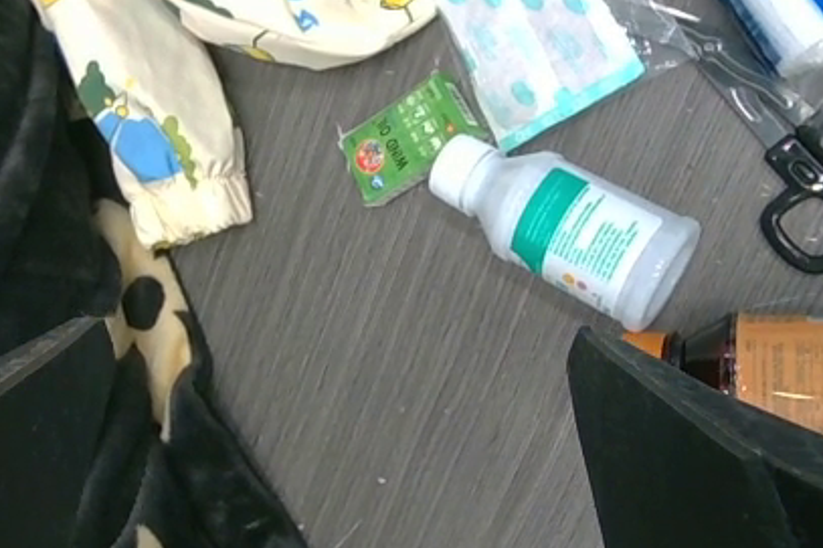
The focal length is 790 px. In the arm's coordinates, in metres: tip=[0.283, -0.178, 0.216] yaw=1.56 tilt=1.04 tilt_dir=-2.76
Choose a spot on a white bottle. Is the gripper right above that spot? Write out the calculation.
White bottle: at (571, 231)
Going straight down, the gripper lands at: (613, 310)
Offset right in the picture ≈ -0.003 m
Offset up in the picture ≈ 0.029 m
Picture right, in the arm's axes = (cos(yaw), sin(yaw)) = (cos(1.56), sin(1.56)) = (0.011, 1.000)
Picture up, in the arm's axes = (-sin(yaw), cos(yaw)) = (-1.000, 0.011)
Move = offset right × picture right + offset up × picture up = -0.003 × (0.011, 1.000) + 0.029 × (-1.000, 0.011) = (-0.029, -0.003) m
Goal = tip + move = (0.283, -0.178) + (-0.029, -0.003) = (0.254, -0.181) m
Distance to move = √((-0.029)² + (-0.003)²) = 0.029 m
Lined up (within 0.02 m)? 0.029 ≥ 0.02, so no
